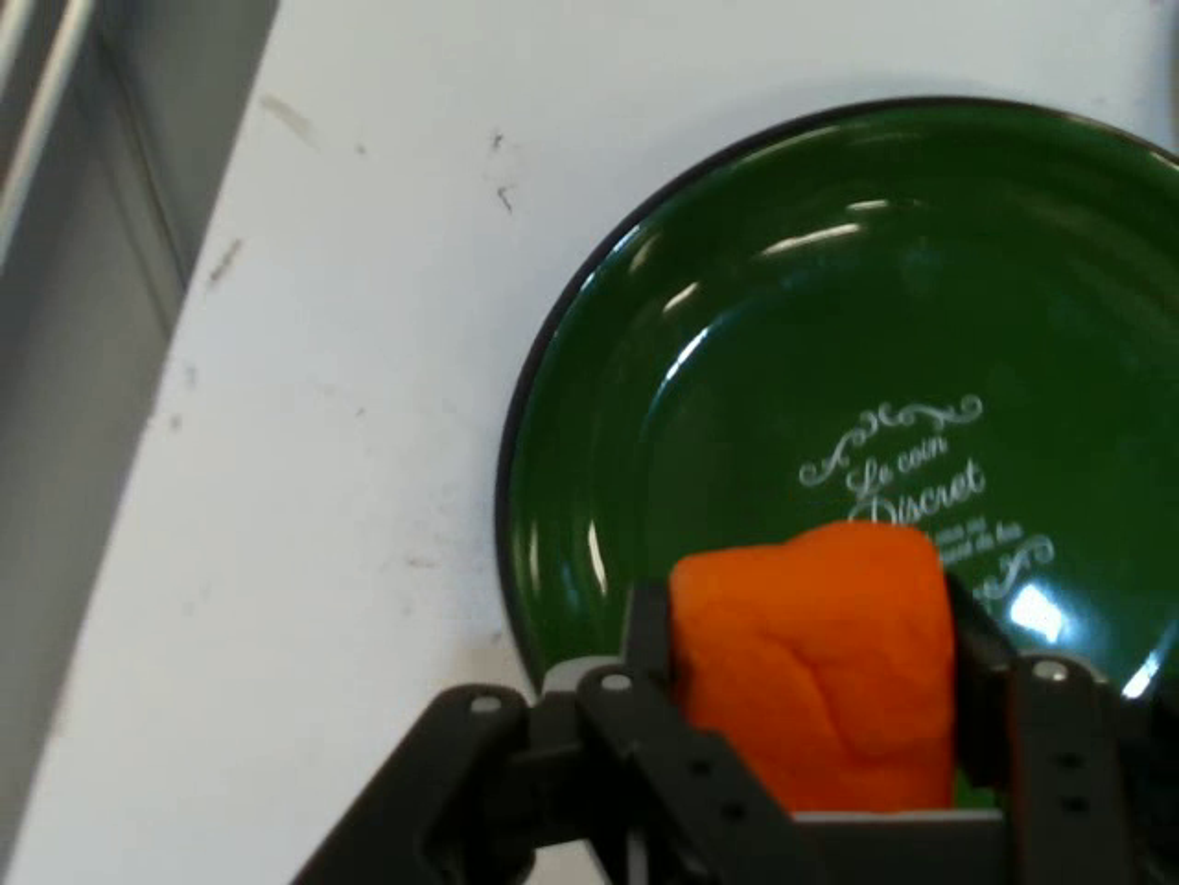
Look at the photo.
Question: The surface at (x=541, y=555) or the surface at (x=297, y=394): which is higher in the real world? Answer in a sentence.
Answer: It's the surface at (x=541, y=555).

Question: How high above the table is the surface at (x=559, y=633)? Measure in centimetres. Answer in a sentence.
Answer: It's 2.2 cm up.

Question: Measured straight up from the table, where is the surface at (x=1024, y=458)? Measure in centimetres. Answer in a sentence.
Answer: It's 0.0 cm up.

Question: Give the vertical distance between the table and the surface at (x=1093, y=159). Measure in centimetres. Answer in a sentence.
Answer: Its height is 2.1 cm.

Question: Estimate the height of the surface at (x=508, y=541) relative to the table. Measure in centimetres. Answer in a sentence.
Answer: It's 2.7 cm up.

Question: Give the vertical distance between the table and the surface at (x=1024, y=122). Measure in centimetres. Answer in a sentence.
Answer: Its height is 2.7 cm.

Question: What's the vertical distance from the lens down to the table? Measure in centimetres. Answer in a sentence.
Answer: It's 32.9 cm up.

